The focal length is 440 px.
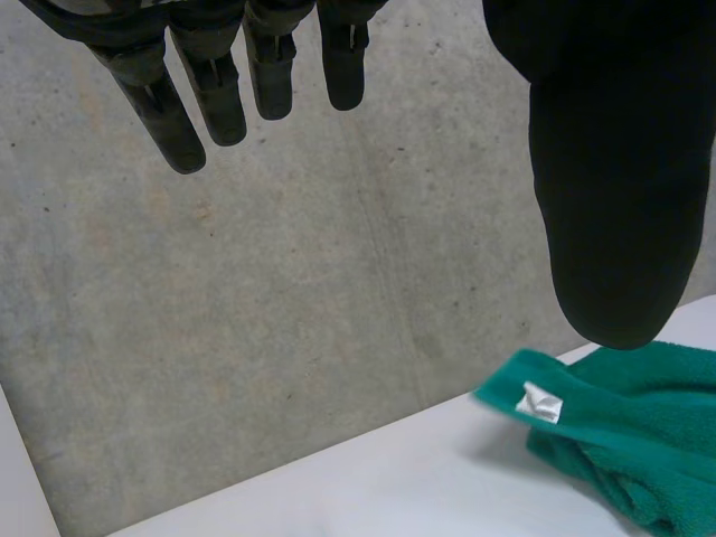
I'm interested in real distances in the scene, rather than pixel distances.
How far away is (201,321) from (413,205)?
0.376 metres

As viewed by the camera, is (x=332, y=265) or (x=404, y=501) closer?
(x=404, y=501)

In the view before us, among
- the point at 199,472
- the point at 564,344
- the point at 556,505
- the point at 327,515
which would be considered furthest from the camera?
the point at 564,344

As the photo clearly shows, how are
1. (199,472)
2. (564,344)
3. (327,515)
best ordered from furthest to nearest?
(564,344), (199,472), (327,515)

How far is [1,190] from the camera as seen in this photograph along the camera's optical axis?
1.925 ft

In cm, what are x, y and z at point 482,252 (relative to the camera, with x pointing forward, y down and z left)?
(75.0, -3.4, -21.1)

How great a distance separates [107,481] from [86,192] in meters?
0.416

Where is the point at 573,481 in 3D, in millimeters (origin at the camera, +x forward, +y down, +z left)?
(491, 237, -242)

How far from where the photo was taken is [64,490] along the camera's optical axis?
0.619 meters

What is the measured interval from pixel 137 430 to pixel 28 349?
0.607ft

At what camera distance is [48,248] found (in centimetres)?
60.1

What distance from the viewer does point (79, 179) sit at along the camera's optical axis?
1.990 feet

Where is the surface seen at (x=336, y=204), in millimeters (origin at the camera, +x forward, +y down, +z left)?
(689, -107, 36)

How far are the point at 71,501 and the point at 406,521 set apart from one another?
484 mm

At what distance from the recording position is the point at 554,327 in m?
0.789

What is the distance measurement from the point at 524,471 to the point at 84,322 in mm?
618

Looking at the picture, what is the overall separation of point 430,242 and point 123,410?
0.531 meters

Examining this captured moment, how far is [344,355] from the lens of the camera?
703 mm

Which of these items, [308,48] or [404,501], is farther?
[308,48]

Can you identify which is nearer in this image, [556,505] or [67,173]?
[556,505]

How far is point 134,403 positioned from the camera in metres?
0.636

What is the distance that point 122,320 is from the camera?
626 millimetres

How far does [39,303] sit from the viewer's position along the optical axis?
60.2 cm
